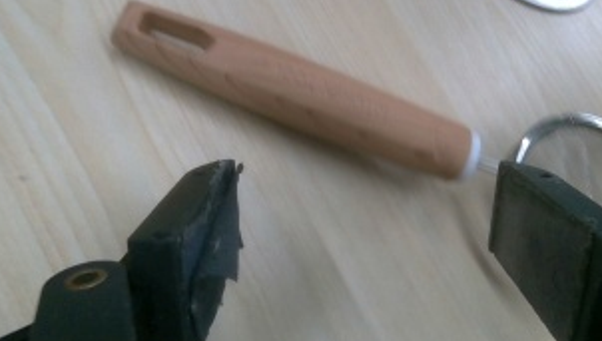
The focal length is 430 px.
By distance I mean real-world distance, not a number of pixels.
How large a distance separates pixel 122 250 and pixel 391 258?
0.291 ft

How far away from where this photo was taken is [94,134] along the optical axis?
13.3 centimetres

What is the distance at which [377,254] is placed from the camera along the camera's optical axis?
154 millimetres

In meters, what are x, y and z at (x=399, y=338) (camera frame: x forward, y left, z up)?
(0.148, -0.034, -0.057)

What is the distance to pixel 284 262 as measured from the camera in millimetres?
142

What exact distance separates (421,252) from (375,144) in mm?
46

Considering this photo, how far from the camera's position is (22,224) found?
12.0 centimetres

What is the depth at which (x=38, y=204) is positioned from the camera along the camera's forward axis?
4.84 inches

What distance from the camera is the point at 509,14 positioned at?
223 mm

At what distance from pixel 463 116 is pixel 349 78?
0.231ft

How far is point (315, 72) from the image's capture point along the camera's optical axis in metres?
0.144

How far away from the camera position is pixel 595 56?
240 millimetres

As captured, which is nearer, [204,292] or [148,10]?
[204,292]

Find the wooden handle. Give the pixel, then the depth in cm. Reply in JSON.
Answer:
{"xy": [303, 100], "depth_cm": 14.3}

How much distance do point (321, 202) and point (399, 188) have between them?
3.3 cm

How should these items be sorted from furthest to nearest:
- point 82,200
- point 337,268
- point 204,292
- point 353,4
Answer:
point 353,4 > point 337,268 > point 82,200 > point 204,292

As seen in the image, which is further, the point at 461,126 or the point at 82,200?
the point at 461,126

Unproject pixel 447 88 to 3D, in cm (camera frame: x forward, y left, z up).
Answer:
(19.0, -6.6, 3.7)
